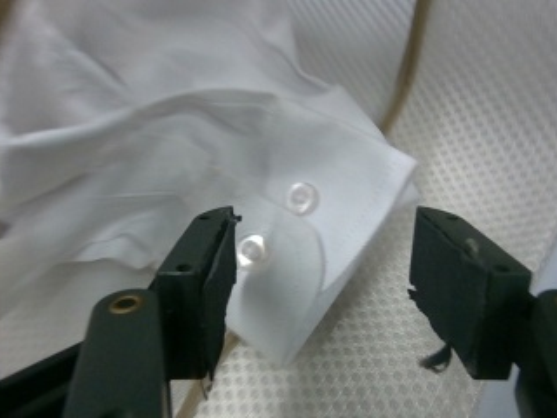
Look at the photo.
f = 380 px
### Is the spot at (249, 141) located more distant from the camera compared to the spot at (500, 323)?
yes

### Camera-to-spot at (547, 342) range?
59 millimetres

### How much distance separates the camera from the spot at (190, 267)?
74 millimetres

